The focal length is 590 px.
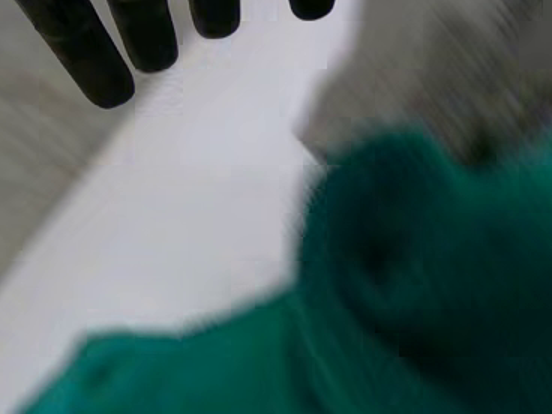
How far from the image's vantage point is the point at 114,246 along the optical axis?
1.742 ft

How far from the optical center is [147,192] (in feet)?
1.815

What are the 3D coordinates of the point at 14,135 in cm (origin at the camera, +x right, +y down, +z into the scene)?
(-27.5, -7.4, 65.3)

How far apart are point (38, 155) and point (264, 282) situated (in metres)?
0.409

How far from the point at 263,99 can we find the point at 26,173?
0.302m

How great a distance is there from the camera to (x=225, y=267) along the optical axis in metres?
0.400

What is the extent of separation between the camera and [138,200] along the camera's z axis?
0.557 metres

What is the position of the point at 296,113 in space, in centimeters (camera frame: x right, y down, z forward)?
(1.7, -7.3, 46.5)

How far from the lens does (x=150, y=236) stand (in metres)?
0.498

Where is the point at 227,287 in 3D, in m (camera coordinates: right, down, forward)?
(-0.031, 0.052, 0.384)

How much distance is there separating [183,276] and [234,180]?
0.282 feet

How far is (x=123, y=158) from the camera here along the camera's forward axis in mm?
648

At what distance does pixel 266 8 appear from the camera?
0.643m

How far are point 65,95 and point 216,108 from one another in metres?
0.213

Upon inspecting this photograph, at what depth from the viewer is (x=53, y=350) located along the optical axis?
1.613 ft

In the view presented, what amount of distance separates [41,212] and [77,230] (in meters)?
0.090

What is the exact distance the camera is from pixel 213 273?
40.4 cm

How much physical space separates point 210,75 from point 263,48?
7.5cm
